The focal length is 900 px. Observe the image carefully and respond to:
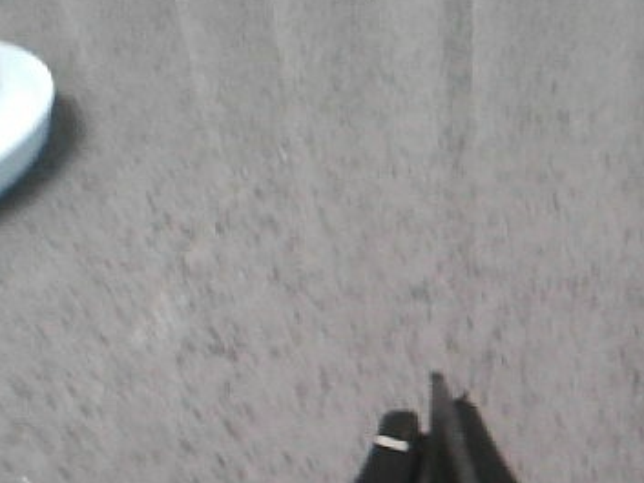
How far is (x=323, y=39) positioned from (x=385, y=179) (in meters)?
0.15

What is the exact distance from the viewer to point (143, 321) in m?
0.28

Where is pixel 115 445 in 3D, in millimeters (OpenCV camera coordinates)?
(-53, 53, 243)

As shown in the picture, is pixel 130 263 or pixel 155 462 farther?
pixel 130 263

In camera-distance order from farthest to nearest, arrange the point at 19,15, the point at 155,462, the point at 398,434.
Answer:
the point at 19,15 > the point at 155,462 > the point at 398,434

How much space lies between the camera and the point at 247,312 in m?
0.28

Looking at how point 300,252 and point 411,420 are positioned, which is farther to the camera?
point 300,252

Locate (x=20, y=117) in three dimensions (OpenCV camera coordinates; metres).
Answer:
(-0.123, -0.051, 0.387)

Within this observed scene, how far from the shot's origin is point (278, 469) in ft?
0.75

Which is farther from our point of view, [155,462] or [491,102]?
[491,102]

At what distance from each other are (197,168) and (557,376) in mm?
176

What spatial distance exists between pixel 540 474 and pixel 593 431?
0.02m

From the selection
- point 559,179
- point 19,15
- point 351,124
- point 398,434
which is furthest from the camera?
point 19,15

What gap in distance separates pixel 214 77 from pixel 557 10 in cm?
18.5

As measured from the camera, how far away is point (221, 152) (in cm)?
37.1

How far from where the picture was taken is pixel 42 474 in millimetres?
238

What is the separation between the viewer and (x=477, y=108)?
0.38 meters

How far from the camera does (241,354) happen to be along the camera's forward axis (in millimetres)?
267

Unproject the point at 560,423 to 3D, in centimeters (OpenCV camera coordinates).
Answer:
(6.2, 4.8, 23.0)

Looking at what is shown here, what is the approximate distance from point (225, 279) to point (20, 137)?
4.43 inches

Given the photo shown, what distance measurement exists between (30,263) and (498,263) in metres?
0.16

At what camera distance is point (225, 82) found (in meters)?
0.43

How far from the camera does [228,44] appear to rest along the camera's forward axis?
0.47m
